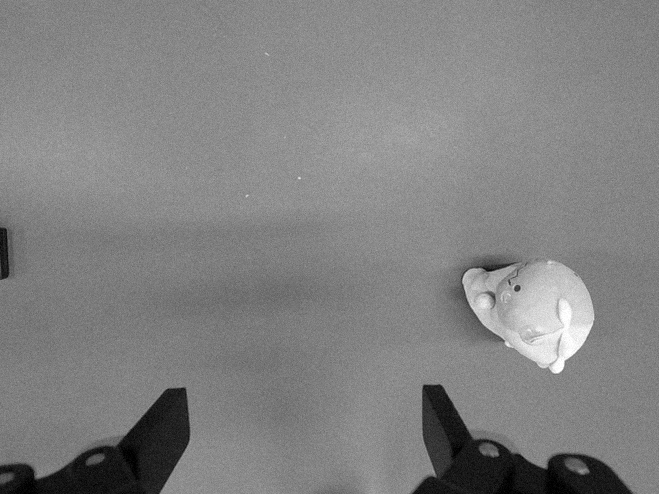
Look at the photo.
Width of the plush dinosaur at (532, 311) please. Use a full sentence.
The width across the plush dinosaur at (532, 311) works out to 13.9 cm.
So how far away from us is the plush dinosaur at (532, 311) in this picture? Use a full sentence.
The distance from the camera to the plush dinosaur at (532, 311) comes out to 44.5 cm.
